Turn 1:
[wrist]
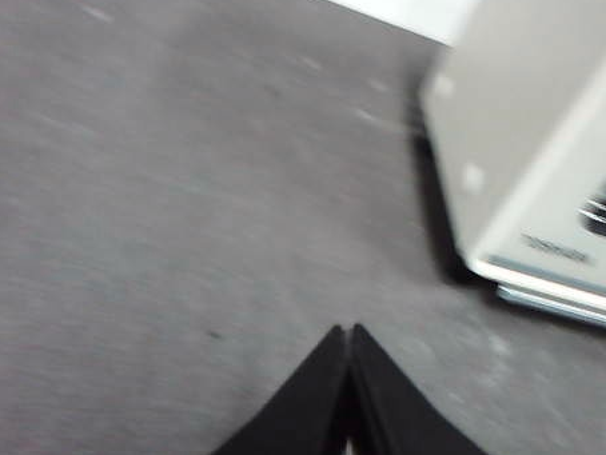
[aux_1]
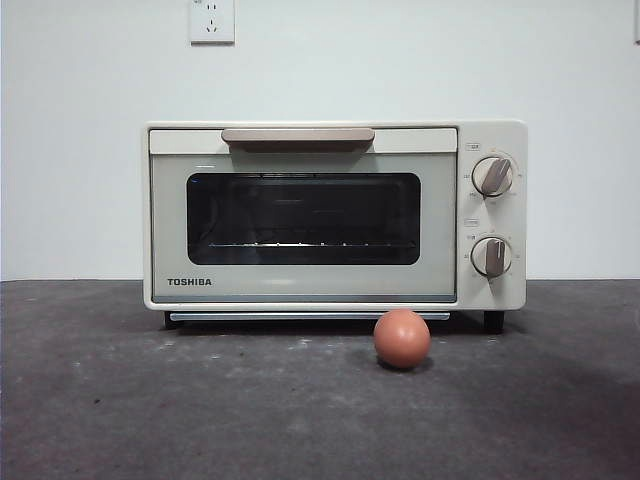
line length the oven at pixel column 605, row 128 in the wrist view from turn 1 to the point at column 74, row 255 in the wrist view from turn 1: 24.5 cm
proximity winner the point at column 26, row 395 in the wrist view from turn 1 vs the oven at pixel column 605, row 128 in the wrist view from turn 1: The point at column 26, row 395 in the wrist view from turn 1
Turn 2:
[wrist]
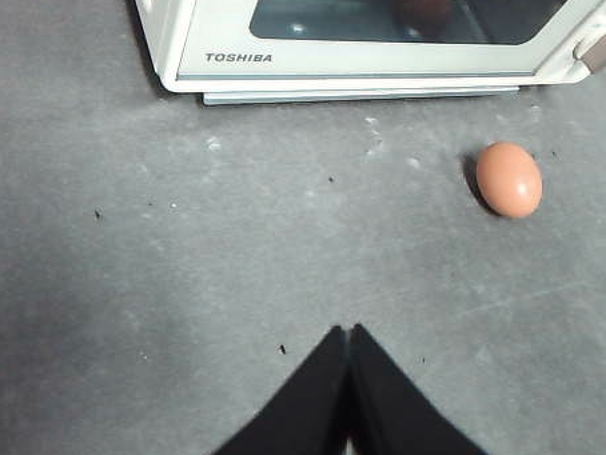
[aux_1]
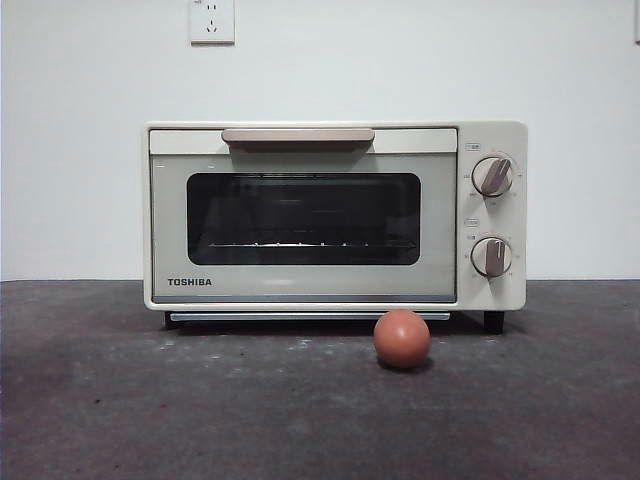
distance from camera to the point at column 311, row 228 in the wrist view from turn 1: 34.8 cm
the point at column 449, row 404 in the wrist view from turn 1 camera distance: 28.1 cm
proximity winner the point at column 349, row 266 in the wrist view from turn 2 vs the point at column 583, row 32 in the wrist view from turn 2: The point at column 349, row 266 in the wrist view from turn 2
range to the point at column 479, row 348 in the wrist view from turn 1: 31.7 cm
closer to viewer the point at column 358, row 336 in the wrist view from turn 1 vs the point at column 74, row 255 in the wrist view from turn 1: The point at column 358, row 336 in the wrist view from turn 1
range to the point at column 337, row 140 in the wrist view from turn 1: 43.9 cm
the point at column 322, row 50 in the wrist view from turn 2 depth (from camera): 37.5 cm
